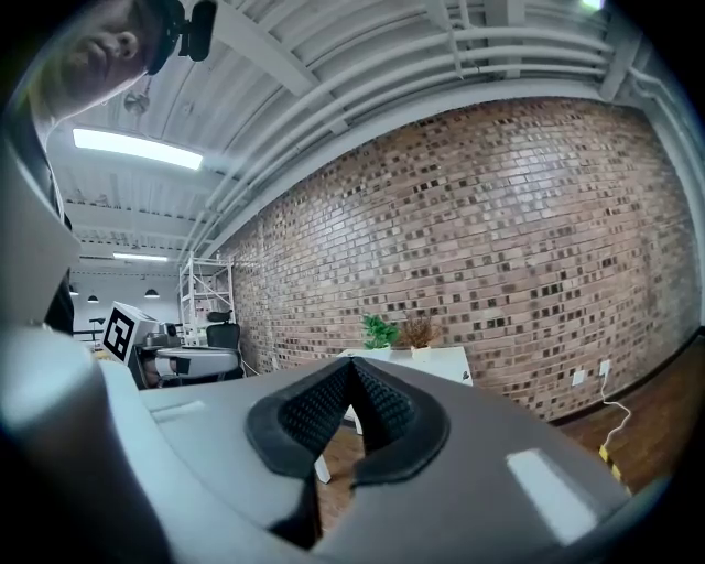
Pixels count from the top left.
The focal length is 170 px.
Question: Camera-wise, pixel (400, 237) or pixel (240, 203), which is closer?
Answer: Pixel (400, 237)

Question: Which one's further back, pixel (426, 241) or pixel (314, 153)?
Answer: Pixel (314, 153)

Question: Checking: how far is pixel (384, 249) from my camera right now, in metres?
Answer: 1.08 metres

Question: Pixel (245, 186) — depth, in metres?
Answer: 1.63 metres

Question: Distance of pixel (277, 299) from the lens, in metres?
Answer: 1.63 metres

